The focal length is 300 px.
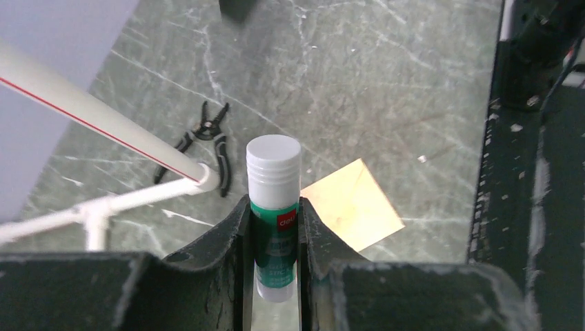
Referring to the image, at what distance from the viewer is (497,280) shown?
0.033m

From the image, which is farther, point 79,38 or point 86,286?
point 79,38

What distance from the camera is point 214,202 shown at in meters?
0.457

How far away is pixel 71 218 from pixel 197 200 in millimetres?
203

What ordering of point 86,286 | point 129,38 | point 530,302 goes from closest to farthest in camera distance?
point 86,286 < point 530,302 < point 129,38

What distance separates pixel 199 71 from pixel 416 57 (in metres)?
0.378

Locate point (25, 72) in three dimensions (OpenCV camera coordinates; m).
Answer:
(-0.170, -0.060, 0.188)

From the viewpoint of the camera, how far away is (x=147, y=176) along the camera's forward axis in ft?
1.629

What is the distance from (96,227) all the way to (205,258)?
1.564 ft

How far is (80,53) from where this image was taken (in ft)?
1.860

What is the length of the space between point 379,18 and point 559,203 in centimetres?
38.1

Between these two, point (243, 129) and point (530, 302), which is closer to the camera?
point (530, 302)

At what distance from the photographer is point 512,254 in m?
0.355

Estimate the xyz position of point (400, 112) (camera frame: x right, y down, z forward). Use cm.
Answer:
(16.3, -8.2, 44.7)

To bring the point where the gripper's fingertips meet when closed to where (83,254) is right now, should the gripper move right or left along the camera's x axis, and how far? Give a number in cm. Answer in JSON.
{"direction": "left", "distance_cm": 1.9}

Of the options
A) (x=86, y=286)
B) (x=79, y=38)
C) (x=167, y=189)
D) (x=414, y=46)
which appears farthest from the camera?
(x=79, y=38)

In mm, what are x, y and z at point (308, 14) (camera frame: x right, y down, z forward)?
(31, -281, 546)

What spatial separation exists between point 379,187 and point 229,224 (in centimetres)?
34.5

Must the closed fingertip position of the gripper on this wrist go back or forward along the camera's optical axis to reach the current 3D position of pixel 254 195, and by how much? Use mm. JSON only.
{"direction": "back", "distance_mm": 38}

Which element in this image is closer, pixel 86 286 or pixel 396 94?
pixel 86 286

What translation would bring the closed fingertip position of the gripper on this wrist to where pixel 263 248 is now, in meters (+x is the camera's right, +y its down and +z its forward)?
(-0.002, 0.005, -0.065)

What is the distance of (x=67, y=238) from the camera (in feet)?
1.591

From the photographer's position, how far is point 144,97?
55.6cm

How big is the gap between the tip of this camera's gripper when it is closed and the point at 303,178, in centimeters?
29.3

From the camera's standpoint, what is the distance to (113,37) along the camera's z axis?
62.2cm

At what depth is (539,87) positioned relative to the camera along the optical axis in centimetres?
40.7

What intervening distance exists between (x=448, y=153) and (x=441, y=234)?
0.114m
